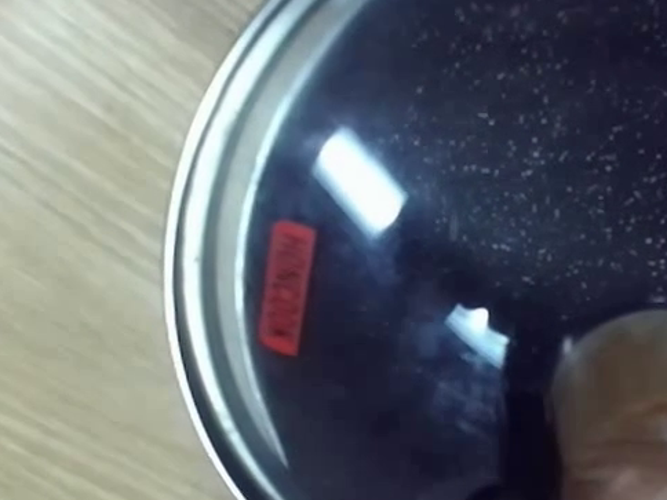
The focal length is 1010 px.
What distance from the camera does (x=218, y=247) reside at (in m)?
0.181

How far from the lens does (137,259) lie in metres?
0.292

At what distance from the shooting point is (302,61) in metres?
0.173

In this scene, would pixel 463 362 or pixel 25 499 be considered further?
pixel 25 499

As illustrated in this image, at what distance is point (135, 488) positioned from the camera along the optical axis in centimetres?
32.7

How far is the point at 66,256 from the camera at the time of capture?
294 millimetres

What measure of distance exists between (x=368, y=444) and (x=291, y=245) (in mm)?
39

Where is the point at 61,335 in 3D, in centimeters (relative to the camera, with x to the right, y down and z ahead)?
(-7.7, 2.5, 30.5)

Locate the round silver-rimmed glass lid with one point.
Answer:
(642, 154)

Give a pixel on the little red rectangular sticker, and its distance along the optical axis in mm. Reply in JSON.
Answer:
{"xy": [285, 288], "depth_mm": 182}

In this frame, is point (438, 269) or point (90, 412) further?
point (90, 412)

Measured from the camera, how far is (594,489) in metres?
0.136

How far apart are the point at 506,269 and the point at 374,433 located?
39mm

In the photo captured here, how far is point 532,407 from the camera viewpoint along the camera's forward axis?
15.3cm

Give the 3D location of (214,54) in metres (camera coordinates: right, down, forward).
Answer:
(-0.029, -0.048, 0.263)

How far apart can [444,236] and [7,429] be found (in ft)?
0.637

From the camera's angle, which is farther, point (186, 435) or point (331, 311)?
point (186, 435)

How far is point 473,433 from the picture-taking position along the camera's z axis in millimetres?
183
